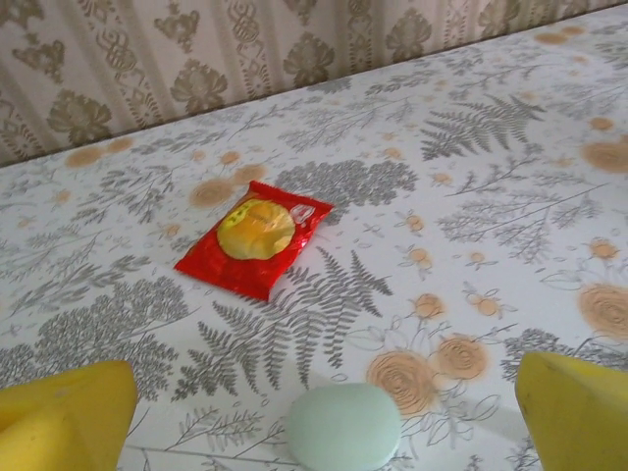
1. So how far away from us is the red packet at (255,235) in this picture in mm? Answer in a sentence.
From the look of it, the red packet at (255,235) is 294 mm from the camera.
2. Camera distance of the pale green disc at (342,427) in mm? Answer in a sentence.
The pale green disc at (342,427) is at a depth of 188 mm.
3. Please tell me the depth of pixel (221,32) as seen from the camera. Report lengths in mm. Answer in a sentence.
The distance from the camera to pixel (221,32) is 433 mm.
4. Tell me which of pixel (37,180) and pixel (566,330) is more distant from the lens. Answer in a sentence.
Of pixel (37,180) and pixel (566,330), the one farther from the camera is pixel (37,180).
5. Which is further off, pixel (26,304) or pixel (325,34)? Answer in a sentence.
Between pixel (325,34) and pixel (26,304), the one that lies farther from the camera is pixel (325,34).
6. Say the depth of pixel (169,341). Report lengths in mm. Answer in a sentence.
From the viewpoint of this photo, pixel (169,341) is 260 mm away.
